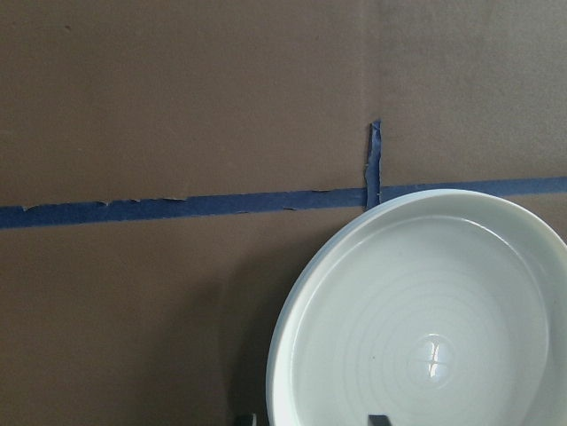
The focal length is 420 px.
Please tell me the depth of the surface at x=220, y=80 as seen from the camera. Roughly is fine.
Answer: 20 cm
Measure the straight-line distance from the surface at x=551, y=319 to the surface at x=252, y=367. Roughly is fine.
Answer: 17 cm
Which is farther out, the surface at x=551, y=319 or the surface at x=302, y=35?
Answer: The surface at x=551, y=319
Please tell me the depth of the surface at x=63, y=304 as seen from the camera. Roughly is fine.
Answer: 19 cm
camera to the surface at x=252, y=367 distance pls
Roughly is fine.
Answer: 21 cm
